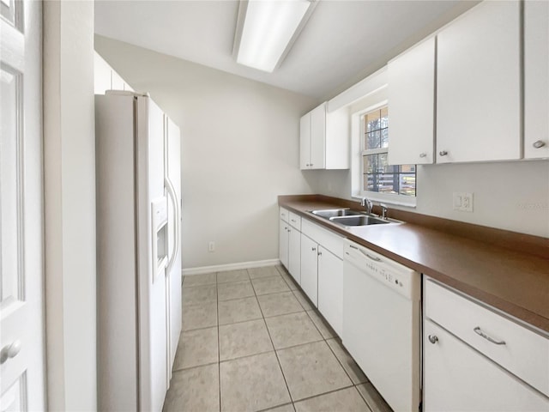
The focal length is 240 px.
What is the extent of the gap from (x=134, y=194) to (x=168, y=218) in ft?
1.26

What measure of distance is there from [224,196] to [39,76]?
8.40ft

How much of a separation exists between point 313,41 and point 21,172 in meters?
2.32

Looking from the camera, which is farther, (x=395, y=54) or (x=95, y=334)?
(x=395, y=54)

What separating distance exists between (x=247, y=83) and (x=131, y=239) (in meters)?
2.87

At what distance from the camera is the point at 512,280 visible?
0.87 meters

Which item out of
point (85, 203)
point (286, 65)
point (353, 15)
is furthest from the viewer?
point (286, 65)

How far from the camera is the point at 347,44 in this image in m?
2.12

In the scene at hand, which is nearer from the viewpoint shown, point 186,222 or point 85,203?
point 85,203

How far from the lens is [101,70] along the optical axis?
57.7 inches

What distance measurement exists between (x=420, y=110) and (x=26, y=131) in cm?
176

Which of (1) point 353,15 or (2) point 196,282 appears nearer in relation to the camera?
(1) point 353,15

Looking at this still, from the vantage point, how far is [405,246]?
1268 mm

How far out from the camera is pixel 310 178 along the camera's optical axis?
3.56 m

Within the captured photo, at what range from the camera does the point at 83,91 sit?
850 millimetres

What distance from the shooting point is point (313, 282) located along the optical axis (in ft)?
7.30

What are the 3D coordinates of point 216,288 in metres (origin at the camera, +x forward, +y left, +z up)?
(2.76, 0.67, -0.96)

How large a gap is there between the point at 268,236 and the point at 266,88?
207 cm

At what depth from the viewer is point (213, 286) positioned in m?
2.82

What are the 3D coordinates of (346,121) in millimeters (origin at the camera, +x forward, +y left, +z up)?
(2766, -843, 983)

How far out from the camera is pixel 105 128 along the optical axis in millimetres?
969

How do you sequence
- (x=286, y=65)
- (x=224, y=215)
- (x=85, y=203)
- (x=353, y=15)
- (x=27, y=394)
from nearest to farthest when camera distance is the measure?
1. (x=27, y=394)
2. (x=85, y=203)
3. (x=353, y=15)
4. (x=286, y=65)
5. (x=224, y=215)

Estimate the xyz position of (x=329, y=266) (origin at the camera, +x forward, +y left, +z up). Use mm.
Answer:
(1891, -440, -481)
